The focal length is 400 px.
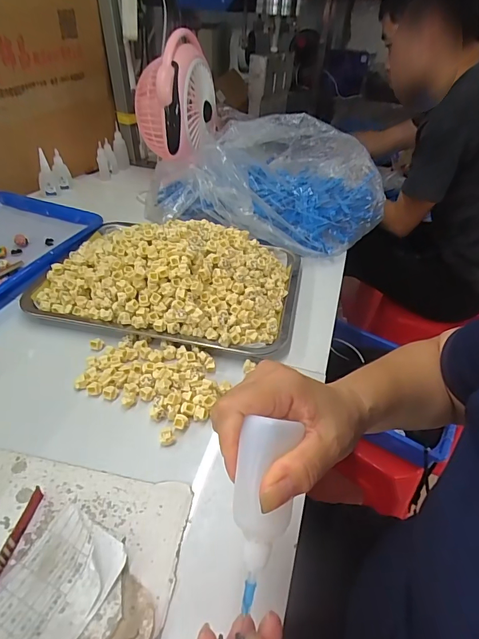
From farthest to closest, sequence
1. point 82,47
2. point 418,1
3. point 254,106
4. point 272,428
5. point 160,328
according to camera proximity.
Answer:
point 254,106, point 418,1, point 82,47, point 160,328, point 272,428

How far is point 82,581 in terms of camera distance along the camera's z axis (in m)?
0.29

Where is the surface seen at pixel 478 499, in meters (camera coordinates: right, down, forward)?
(0.138, 0.104, 0.229)

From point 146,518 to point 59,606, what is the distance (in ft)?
0.26

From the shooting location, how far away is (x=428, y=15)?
2.980ft

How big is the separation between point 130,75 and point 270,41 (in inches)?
16.44

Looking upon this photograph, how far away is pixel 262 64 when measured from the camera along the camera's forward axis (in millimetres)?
1070

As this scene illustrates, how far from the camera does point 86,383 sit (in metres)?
0.43

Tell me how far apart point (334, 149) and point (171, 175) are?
305mm

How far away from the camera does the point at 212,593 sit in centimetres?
29.8

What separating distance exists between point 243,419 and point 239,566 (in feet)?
0.54

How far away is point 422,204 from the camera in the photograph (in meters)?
0.89

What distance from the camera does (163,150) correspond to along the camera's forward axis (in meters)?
0.85

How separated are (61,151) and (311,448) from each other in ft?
2.78

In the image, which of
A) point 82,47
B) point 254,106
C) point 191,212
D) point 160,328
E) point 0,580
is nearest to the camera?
point 0,580

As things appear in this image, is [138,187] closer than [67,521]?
No

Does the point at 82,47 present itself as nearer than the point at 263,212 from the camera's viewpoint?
No

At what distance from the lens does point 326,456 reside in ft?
0.73

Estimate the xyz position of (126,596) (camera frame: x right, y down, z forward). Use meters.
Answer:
(-0.082, 0.201, 0.288)

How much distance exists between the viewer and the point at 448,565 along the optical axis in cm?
23.4

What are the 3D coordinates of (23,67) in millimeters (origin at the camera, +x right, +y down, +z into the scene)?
(-386, -450, 708)

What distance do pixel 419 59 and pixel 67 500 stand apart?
1277 mm

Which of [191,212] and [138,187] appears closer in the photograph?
[191,212]
